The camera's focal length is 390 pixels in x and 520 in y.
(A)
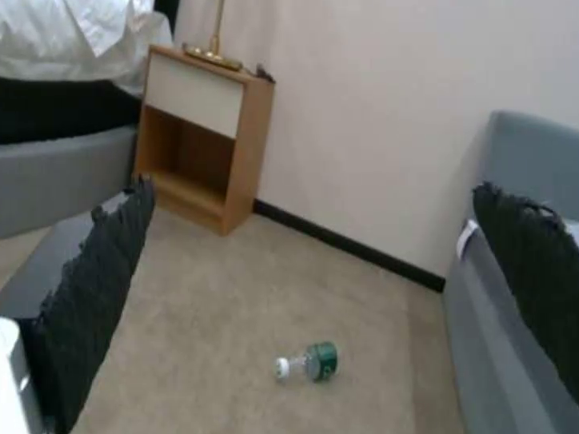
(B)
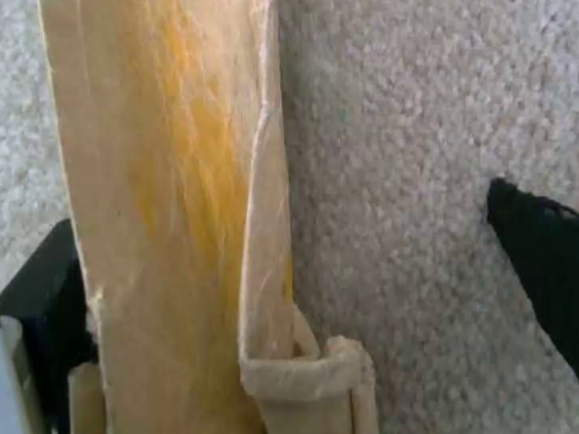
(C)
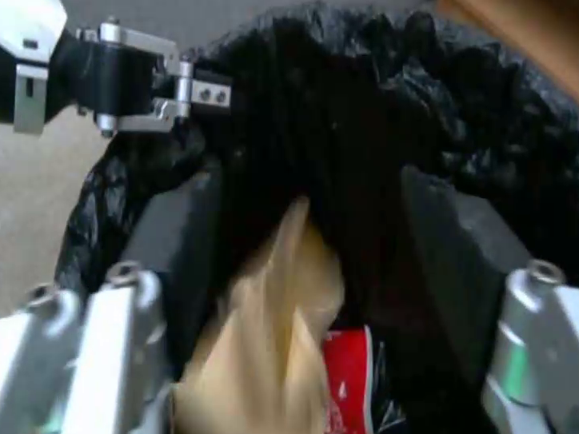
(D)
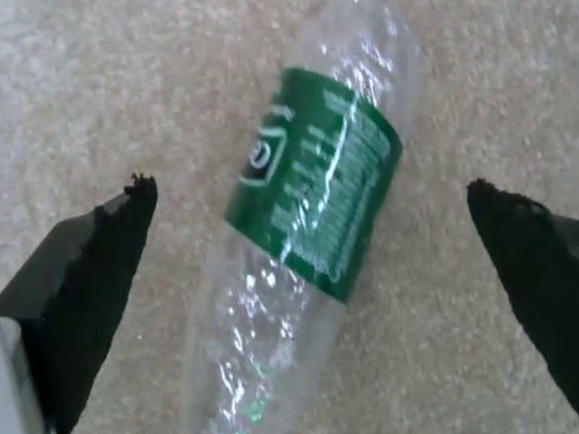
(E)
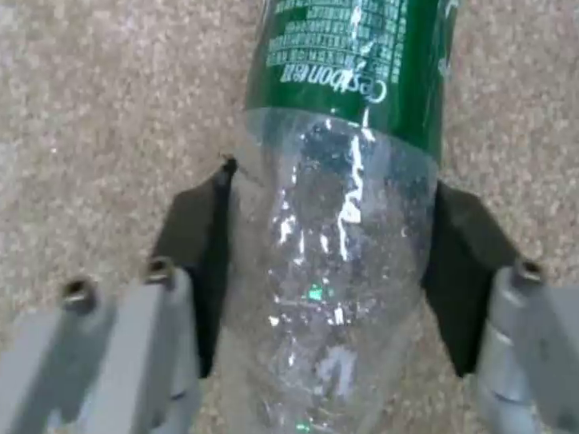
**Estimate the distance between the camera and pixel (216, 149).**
14.4 cm

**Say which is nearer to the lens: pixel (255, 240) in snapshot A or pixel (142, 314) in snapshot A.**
pixel (142, 314) in snapshot A

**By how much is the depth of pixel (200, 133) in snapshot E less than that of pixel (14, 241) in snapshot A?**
87.4 cm

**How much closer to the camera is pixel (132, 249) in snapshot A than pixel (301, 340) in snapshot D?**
3.8 cm

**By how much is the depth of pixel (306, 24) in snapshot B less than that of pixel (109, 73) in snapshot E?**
2.4 cm

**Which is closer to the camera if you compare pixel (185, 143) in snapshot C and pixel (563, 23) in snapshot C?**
pixel (185, 143) in snapshot C

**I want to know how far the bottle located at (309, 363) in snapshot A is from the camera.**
91.3 cm

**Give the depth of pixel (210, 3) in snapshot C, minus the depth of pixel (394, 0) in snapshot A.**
-78.4 cm

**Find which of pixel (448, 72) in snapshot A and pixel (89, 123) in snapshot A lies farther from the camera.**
pixel (448, 72) in snapshot A

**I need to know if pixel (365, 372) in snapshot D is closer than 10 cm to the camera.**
no

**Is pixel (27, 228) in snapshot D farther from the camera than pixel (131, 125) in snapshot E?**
yes

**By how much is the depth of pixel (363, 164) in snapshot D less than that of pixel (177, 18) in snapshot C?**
53.8 cm

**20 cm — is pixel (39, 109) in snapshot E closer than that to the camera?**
yes

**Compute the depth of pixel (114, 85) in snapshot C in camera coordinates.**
18.9 cm

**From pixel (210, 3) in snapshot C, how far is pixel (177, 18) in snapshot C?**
6.2 cm

